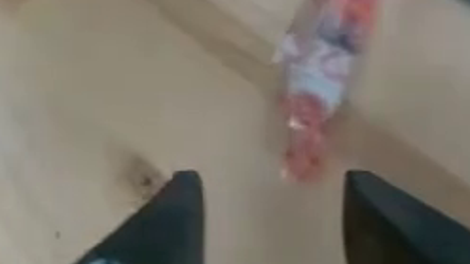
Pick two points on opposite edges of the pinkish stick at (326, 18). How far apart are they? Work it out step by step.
Actual size ≈ 2.0 cm
Opposite edges: (300, 9), (371, 35)
Apparent size = √((371 - 300)² + (35 - 9)²) = 76 px
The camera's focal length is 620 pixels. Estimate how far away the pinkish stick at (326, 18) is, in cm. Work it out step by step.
Depth = focal length × actual size / apparent size = 620 × 2.0 / 76 = 16.3 cm
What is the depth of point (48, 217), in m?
0.155
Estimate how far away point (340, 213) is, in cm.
14.5
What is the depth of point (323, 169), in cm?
14.9
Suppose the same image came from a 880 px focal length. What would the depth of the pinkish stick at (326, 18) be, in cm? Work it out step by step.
Depth = focal length × actual size / apparent size = 880 × 2.0 / 76 = 23.2 cm
